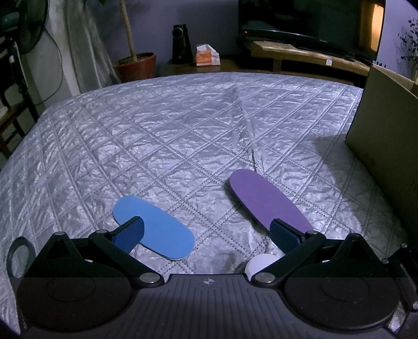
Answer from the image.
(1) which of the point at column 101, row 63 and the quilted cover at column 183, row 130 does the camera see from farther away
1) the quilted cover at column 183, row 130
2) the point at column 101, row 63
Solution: 2
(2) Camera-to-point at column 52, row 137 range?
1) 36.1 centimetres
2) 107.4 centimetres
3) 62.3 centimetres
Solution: 1
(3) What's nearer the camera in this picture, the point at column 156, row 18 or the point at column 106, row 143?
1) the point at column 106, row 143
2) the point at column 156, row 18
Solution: 1
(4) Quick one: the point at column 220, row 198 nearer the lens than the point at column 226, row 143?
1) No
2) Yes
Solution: 2
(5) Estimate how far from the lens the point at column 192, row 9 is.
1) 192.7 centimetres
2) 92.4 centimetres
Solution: 2
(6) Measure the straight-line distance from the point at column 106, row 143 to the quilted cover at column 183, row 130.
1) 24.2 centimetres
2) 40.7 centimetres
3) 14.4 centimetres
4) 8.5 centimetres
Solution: 3
